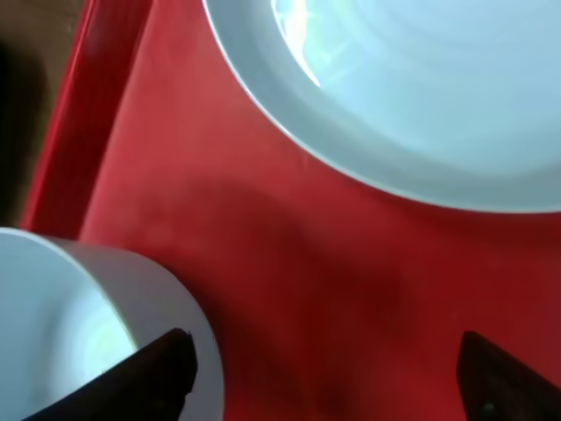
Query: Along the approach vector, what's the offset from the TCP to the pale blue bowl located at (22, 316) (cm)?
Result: Approximately 4.4 cm.
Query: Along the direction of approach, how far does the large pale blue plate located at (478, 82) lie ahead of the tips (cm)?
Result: Approximately 4.9 cm.
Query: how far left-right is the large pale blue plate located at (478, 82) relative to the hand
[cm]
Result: Right 4.7 cm.
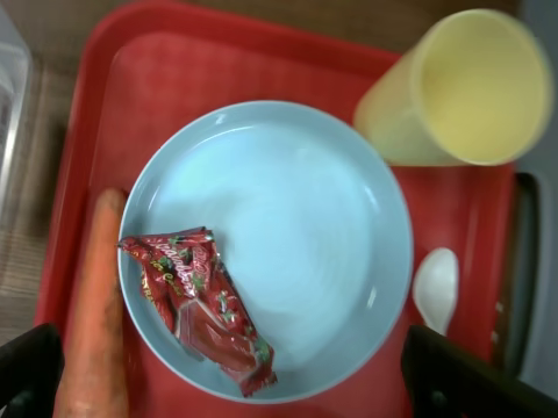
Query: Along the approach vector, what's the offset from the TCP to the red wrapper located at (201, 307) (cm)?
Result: Approximately 10.5 cm.
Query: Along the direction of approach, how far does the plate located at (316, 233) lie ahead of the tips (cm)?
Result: Approximately 15.0 cm.
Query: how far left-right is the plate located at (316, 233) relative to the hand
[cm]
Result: Right 5.5 cm.
